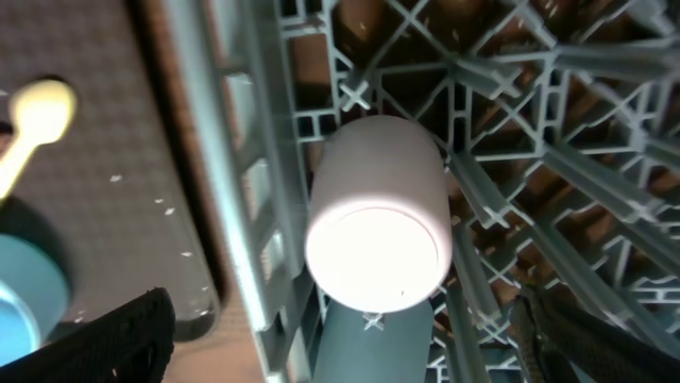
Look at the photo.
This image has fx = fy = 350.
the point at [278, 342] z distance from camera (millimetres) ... 188
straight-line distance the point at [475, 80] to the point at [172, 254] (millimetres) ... 256
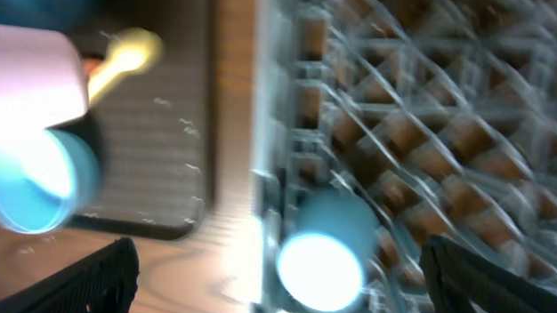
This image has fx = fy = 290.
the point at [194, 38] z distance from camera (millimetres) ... 295
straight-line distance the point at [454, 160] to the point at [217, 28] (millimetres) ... 259
